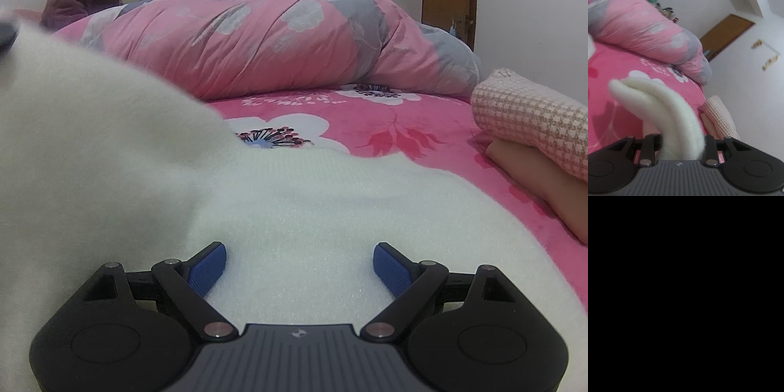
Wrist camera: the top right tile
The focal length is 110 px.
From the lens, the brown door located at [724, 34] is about 78 inches away.
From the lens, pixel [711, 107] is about 24 inches away.
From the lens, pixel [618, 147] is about 3 inches away.
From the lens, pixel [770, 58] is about 50 inches away.
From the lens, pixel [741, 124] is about 53 inches away.
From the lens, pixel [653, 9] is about 18 inches away.
